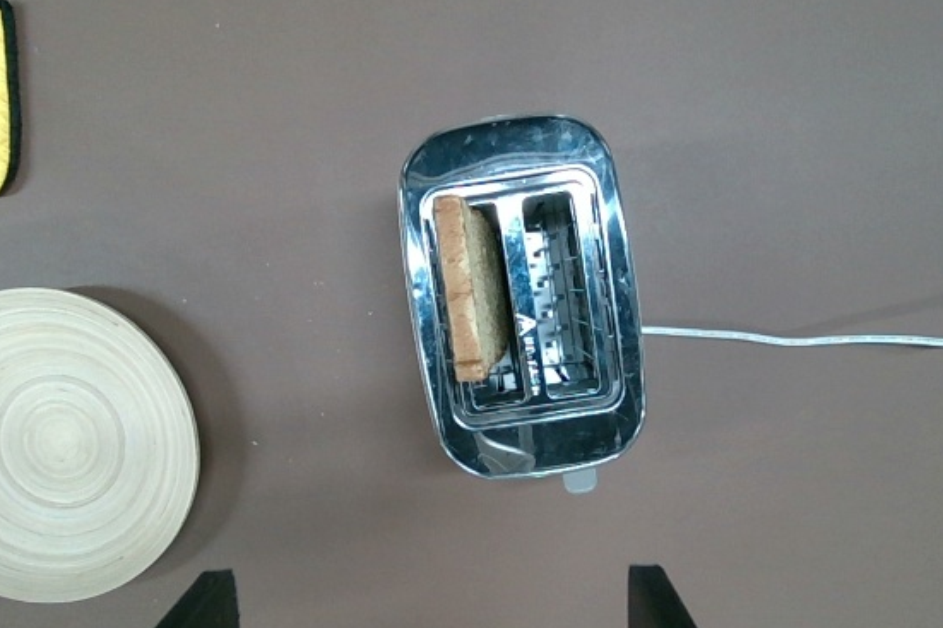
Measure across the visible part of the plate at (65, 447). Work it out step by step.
True size ≈ 29.7 cm
Opposite edges: (63, 291), (63, 601)
Size in pixels = 601 - 291 = 310 px
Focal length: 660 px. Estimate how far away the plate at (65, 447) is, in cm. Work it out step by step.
Distance from the camera = focal length × true size / size in pixels = 660 × 29.7 / 310 = 63.2 cm
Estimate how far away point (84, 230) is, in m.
0.637
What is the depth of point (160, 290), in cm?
64.1
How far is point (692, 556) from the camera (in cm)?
64.8
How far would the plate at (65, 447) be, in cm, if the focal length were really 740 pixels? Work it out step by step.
Distance from the camera = focal length × true size / size in pixels = 740 × 29.7 / 310 = 70.9 cm
